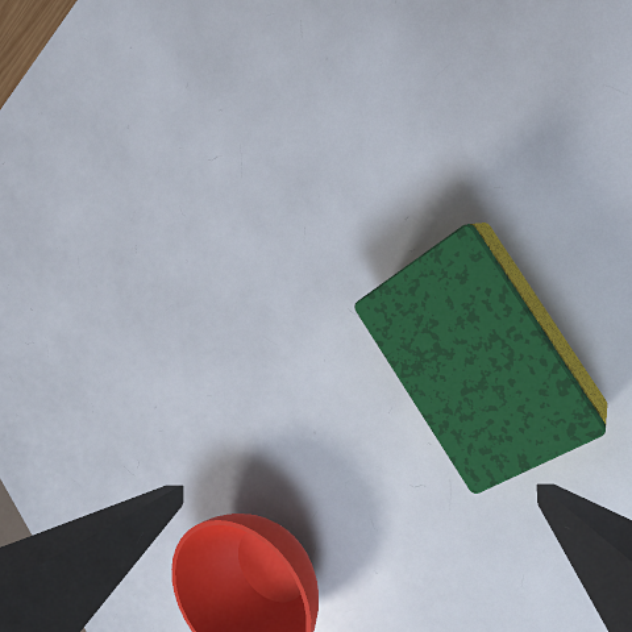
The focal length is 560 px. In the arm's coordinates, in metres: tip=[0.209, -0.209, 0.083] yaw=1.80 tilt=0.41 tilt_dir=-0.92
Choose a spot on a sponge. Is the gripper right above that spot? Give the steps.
Sponge: pixel (483, 360)
Spot straight below the gripper: (460, 383)
Offset right in the image ≈ 0.010 m
Offset up in the image ≈ 0.013 m
Image right, in the arm's axes = (cos(yaw), sin(yaw)) = (cos(1.80), sin(1.80)) = (-0.227, 0.974)
Image up, in the arm's axes = (-sin(yaw), cos(yaw)) = (-0.974, -0.227)
Move = offset right × image right + offset up × image up = 0.010 × (-0.227, 0.974) + 0.013 × (-0.974, -0.227) = (-0.015, 0.007) m
New position = tip + move = (0.209, -0.209) + (-0.015, 0.007) = (0.194, -0.202) m
Distance to move = √((-0.015)² + 0.007²) = 0.017 m
Lined up (within 0.02 m)? 0.017 < 0.02, so yes
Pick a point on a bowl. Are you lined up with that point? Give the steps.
Bowl: pixel (244, 577)
Spot straight below the gripper: (460, 383)
Offset right in the image ≈ -0.153 m
Offset up in the image ≈ -0.159 m
Image right, in the arm's axes = (cos(yaw), sin(yaw)) = (cos(1.80), sin(1.80)) = (-0.227, 0.974)
Image up, in the arm's axes = (-sin(yaw), cos(yaw)) = (-0.974, -0.227)
Move = offset right × image right + offset up × image up = -0.153 × (-0.227, 0.974) + (-0.159) × (-0.974, -0.227) = (0.190, -0.113) m
New position = tip + move = (0.209, -0.209) + (0.190, -0.113) = (0.399, -0.322) m
Distance to move = √(0.190² + (-0.113)²) = 0.221 m
Lined up (within 0.02 m)? 0.221 ≥ 0.02, so no
